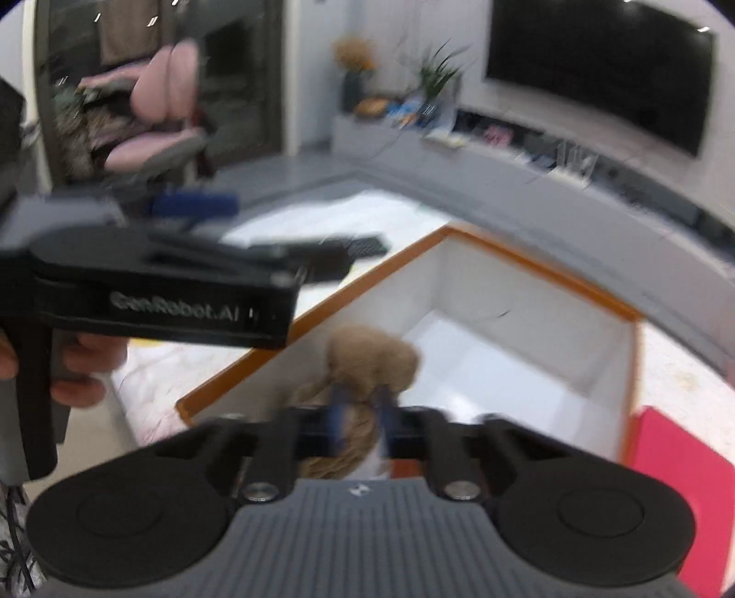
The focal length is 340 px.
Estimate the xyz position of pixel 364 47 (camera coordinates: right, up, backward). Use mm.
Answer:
(23, 1764, -1819)

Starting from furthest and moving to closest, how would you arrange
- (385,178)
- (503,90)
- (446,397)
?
(385,178) > (503,90) > (446,397)

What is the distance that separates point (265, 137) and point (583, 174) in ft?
6.909

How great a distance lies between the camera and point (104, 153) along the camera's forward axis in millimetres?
1199

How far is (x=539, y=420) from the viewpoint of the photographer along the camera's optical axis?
28.8 cm

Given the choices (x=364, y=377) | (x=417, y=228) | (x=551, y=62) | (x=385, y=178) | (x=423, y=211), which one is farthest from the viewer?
(x=385, y=178)

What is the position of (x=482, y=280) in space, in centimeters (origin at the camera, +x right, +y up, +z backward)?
(12.6, 3.2, -34.5)

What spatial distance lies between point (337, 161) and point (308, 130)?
0.416 metres

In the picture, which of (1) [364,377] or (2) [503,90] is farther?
(2) [503,90]

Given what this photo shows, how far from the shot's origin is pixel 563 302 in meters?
0.288

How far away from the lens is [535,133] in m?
1.498

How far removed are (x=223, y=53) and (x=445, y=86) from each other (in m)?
1.452

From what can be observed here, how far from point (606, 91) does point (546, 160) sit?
527 millimetres

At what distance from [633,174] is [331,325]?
178.5 cm

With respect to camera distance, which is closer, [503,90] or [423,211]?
[423,211]

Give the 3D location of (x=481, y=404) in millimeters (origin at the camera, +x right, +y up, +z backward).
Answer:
(113, -88, -304)

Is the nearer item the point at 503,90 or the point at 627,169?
the point at 627,169

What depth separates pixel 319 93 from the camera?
2.168 meters

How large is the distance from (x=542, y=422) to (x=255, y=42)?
256.7 centimetres

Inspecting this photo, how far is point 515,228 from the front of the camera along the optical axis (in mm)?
1545

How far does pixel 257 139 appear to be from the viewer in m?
2.222

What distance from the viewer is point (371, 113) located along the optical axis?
194.7cm

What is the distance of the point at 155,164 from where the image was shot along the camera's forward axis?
113.1cm
